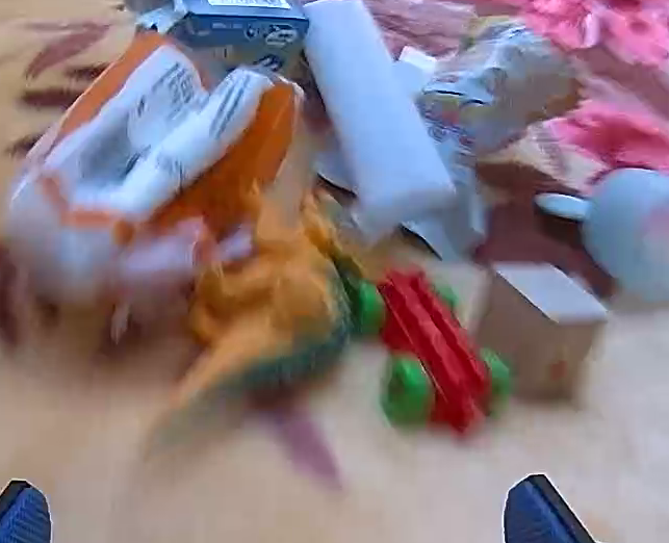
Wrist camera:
Operator: Estimate depth: the surface at 611,11. Report lengths in millimeters.
Robot: 601
Operator: Is it the case that the surface at 333,97 is closer to the camera than the surface at 499,298?
Robot: no
Operator: which one is more distant the surface at 124,158 or the surface at 473,529
Robot: surface at 124,158
